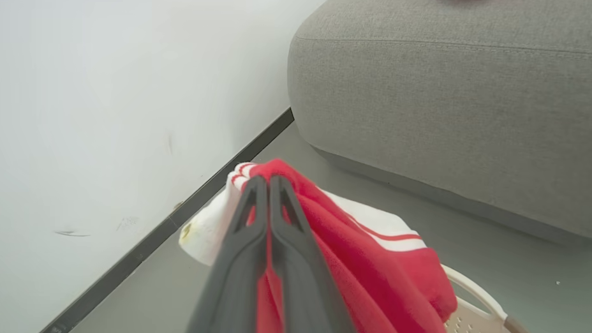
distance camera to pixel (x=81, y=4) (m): 0.45
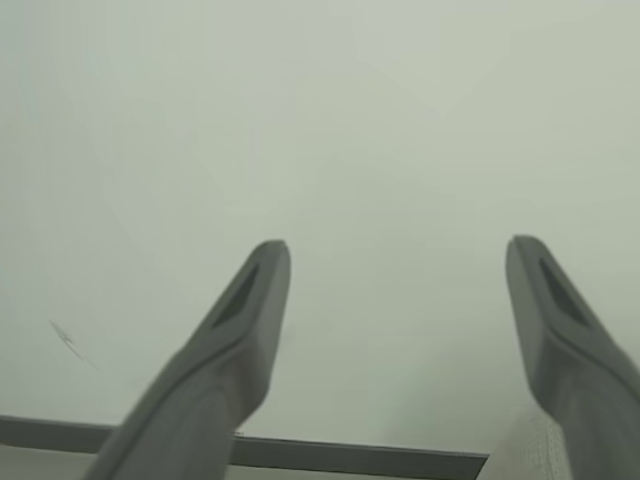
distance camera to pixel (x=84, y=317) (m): 0.65
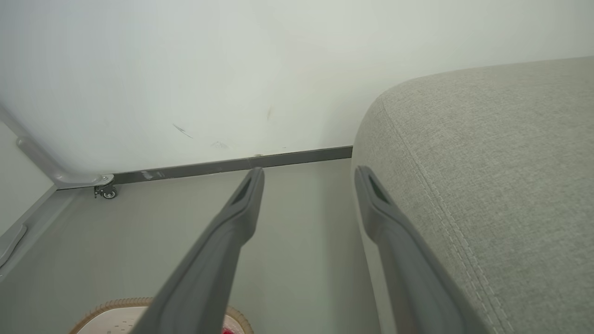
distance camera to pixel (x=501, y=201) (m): 0.15
